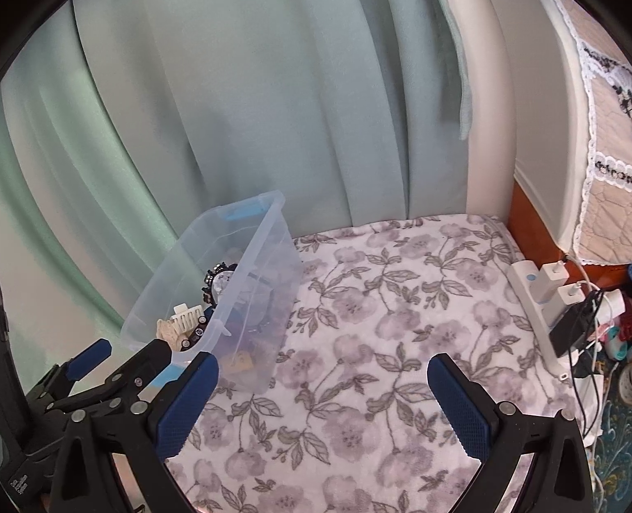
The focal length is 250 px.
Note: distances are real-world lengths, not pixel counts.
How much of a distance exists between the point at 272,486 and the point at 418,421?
19.1cm

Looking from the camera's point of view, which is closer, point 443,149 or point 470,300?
point 470,300

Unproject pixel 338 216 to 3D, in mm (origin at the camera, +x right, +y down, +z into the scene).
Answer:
(46, -80, 500)

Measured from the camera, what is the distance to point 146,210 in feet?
1.443

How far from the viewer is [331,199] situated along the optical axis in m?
0.477

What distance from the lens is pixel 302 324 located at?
1.231 ft

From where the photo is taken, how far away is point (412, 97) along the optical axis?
11.15 inches

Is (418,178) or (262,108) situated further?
(418,178)

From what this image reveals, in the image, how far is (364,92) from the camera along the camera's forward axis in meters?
0.291

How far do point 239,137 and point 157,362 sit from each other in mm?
366

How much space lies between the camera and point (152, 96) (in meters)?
0.323

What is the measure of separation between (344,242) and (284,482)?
1.362ft

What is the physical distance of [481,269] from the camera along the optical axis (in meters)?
0.329

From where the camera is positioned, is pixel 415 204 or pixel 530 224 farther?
pixel 415 204

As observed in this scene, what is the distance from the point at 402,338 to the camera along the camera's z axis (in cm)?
30.1

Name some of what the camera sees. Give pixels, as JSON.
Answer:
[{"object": "lace cover", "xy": [603, 134]}, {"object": "bin", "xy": [254, 278]}, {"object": "white power strip", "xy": [537, 302]}]

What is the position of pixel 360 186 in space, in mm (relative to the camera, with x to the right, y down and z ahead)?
(77, -124, 425)

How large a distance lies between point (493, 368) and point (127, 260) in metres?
0.598
